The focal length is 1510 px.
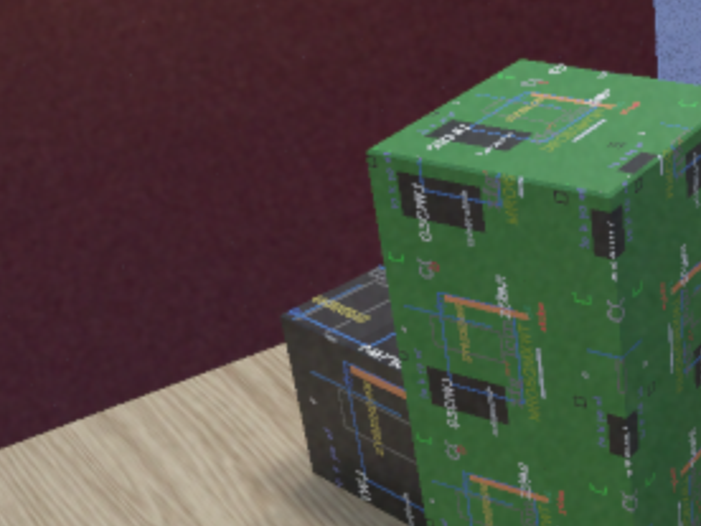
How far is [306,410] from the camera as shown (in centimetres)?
63.1

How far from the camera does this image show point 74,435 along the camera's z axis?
70.7 centimetres

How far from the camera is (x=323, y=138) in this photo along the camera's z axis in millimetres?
1093

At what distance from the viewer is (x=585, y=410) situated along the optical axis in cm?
37.3

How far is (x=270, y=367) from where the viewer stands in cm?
73.7
